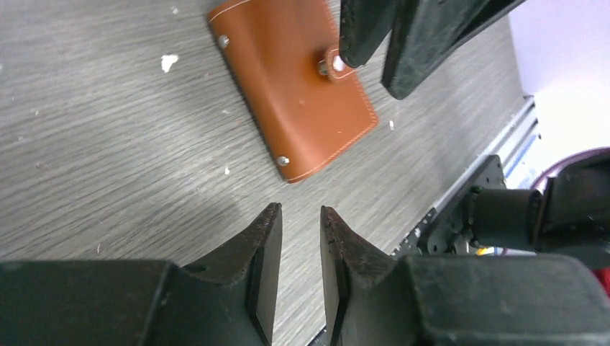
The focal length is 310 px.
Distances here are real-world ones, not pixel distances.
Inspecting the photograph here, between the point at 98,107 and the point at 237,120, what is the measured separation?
68 mm

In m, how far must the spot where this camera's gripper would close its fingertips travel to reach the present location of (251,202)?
0.045

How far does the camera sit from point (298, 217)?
0.204 meters

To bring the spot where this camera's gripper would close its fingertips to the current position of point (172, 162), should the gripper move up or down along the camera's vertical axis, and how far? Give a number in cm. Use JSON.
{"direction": "up", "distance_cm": 2.4}

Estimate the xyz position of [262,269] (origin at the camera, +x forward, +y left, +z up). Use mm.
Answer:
(82, 11, -25)

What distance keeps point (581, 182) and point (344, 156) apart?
0.670 feet

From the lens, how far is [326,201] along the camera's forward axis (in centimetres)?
22.1

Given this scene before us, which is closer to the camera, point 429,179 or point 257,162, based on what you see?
point 257,162

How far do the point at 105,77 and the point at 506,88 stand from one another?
1.647 ft

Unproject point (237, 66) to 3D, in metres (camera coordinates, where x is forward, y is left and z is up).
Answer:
(0.169, 0.037, 0.059)

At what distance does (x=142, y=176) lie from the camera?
0.483ft

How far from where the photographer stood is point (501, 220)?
30.2 cm

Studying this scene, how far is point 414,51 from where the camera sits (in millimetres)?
110

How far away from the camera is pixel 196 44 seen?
0.164 m

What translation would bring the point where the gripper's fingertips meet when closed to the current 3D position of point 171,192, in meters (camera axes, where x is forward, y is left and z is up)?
(0.006, 0.064, 0.009)

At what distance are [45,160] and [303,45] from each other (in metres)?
0.139

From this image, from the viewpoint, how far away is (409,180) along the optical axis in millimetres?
286

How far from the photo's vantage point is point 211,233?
0.167 meters

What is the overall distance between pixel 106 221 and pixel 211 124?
6.9 centimetres

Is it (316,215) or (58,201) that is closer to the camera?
(58,201)

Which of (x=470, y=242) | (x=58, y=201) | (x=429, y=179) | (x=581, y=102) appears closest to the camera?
(x=58, y=201)

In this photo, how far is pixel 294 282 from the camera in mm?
201

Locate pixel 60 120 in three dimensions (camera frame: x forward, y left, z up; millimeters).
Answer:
(128, 101, 23)

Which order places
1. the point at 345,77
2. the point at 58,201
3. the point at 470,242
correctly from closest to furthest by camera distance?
1. the point at 58,201
2. the point at 345,77
3. the point at 470,242

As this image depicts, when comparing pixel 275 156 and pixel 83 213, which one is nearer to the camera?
pixel 83 213

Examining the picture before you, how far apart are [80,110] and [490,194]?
351 millimetres

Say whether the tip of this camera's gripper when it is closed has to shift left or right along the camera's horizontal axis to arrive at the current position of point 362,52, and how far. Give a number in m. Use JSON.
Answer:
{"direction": "right", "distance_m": 0.029}
